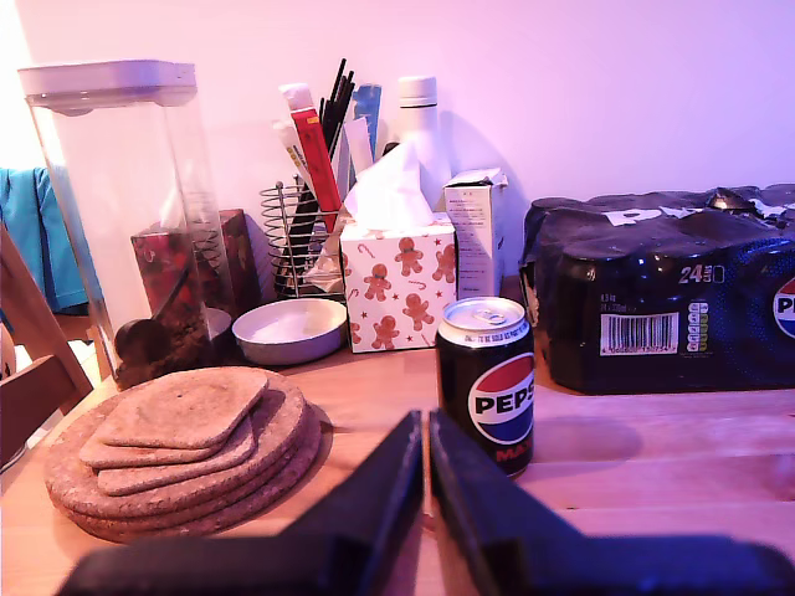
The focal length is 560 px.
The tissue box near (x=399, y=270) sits 0.539 metres from the camera.
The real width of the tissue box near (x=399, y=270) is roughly 0.106 metres.
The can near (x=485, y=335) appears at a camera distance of 0.332 metres.
